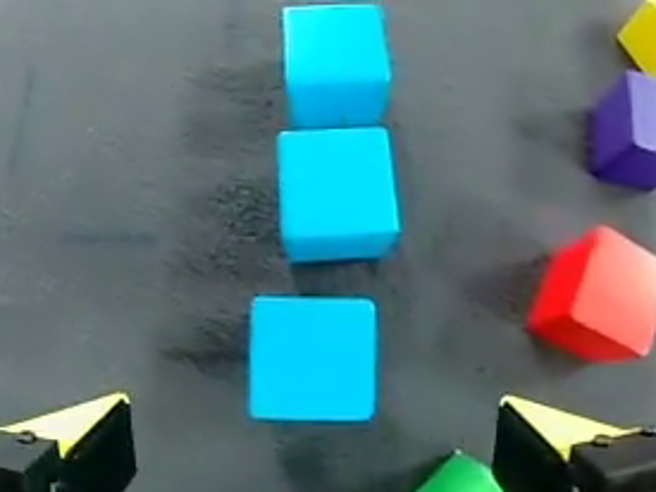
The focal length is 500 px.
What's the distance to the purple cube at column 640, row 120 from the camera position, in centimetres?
About 13.7 centimetres.
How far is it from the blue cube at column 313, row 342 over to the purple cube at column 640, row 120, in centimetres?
About 12.5 centimetres.
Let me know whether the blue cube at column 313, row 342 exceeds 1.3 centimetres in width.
Yep.
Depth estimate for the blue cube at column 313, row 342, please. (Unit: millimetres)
About 119 millimetres.
